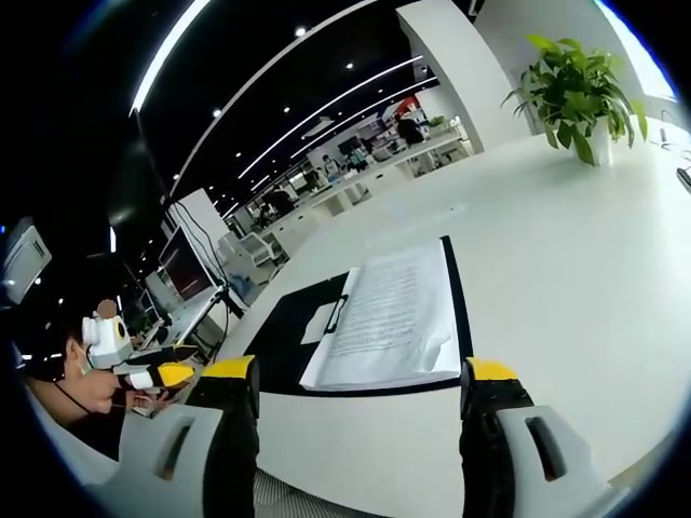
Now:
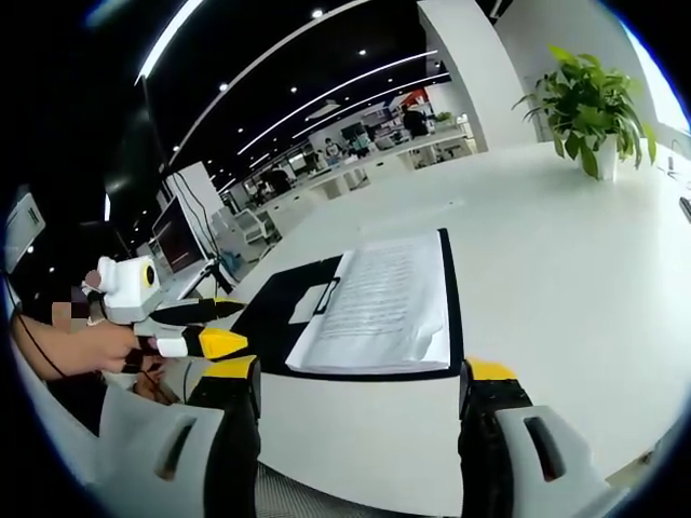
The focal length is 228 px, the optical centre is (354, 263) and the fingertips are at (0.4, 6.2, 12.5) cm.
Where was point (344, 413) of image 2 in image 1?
[358, 428]
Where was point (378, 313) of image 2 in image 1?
[387, 327]
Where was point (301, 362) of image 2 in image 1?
[315, 381]
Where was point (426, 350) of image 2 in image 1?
[435, 360]
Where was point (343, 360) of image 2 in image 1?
[356, 377]
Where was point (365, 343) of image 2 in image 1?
[376, 358]
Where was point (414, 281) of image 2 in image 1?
[420, 292]
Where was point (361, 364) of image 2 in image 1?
[373, 379]
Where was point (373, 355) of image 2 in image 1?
[384, 370]
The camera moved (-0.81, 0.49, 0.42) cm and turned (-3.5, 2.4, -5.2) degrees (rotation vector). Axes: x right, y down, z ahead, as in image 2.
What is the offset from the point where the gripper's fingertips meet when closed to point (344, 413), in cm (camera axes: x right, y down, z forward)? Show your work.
Same point in image 1: (358, 428)
Lens distortion: too large to triangulate
Depth by eye: about 20.6 cm
Right of the camera: about -1.1 cm
Down from the camera: about 16.1 cm
Offset = (right, down, depth) - fingertips = (-1.1, 16.1, 20.6) - (0.4, 6.2, 12.5) = (-1.5, 9.9, 8.1) cm
Would closing now pinch that exact spot? no
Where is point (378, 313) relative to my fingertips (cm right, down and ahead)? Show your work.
Same point in image 1: (387, 327)
Lens distortion: small
With the camera's turn undone = (387, 327) rotated by (3.5, -2.4, 5.2) degrees = (372, 314)
Disparity in x = 372 - 378 = -6 px, too small to triangulate
Depth by eye: about 30.6 cm
Right of the camera = (x - centre x) * depth / focal length = (378 - 354) * 30.6 / 228 = 3.2 cm
Down from the camera = (y - centre y) * depth / focal length = (313 - 263) * 30.6 / 228 = 6.7 cm
Offset = (right, down, depth) - fingertips = (3.2, 6.7, 30.6) - (0.4, 6.2, 12.5) = (2.8, 0.5, 18.1) cm
Would closing now pinch that exact spot? no
